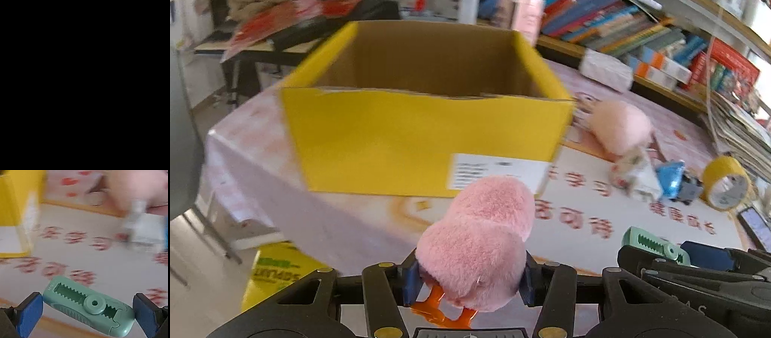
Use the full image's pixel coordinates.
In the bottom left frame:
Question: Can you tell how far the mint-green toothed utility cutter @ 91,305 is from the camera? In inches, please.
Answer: 5.1

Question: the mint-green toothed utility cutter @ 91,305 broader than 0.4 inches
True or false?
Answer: True.

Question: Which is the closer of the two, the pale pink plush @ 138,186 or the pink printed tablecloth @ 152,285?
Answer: pink printed tablecloth

